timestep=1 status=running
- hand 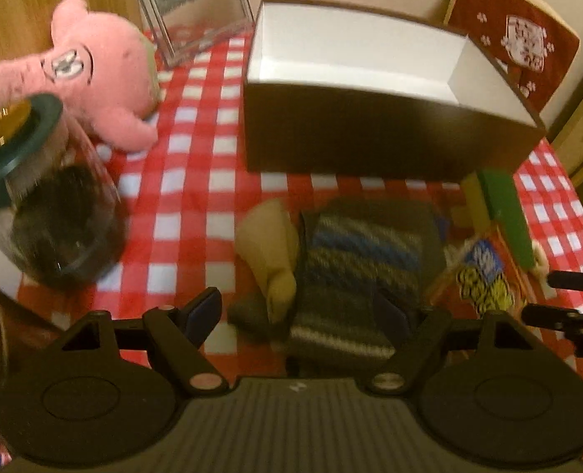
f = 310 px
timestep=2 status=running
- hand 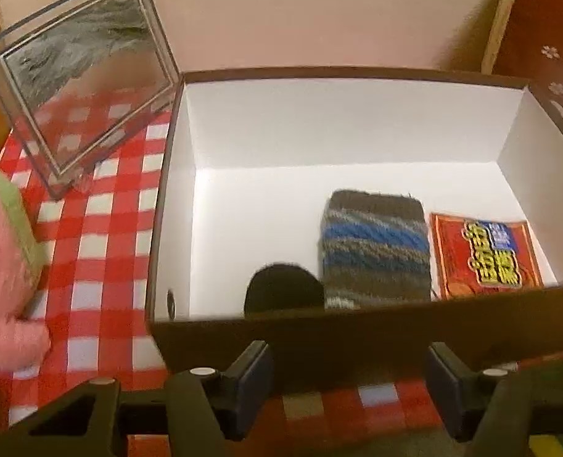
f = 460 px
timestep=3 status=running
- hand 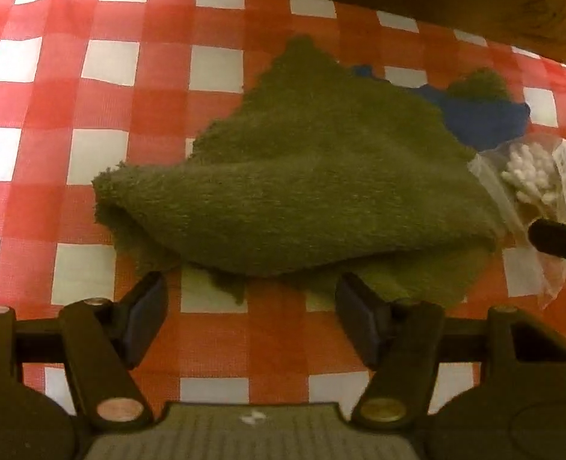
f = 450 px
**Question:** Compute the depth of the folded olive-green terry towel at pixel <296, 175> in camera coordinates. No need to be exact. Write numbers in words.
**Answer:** Eighteen centimetres

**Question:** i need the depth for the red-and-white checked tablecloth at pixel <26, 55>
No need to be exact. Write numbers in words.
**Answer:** Twenty centimetres

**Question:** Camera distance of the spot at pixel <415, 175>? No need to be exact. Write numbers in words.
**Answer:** Nineteen centimetres

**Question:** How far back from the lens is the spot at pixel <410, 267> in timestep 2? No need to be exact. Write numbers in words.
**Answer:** Thirty-seven centimetres

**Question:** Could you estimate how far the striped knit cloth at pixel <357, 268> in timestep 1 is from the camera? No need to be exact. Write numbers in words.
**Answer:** Twenty-three centimetres

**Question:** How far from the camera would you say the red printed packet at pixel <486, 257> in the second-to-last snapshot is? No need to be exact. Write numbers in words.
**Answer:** Thirty-nine centimetres

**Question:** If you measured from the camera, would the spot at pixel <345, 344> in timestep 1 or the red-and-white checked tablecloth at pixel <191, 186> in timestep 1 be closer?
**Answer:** The spot at pixel <345, 344> in timestep 1

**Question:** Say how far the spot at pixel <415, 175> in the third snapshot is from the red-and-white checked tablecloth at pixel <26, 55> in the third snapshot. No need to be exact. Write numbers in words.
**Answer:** Twenty centimetres

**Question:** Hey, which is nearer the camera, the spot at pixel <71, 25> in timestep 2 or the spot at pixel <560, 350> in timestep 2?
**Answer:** The spot at pixel <560, 350> in timestep 2

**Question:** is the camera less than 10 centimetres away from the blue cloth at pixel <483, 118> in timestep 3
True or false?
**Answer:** False

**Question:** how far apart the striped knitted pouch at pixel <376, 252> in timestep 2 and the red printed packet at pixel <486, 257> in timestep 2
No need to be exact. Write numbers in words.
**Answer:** Eleven centimetres

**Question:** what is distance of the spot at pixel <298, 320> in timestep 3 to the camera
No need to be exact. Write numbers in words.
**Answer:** Nineteen centimetres

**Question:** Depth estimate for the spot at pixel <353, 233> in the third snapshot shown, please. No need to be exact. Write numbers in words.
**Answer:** Seventeen centimetres

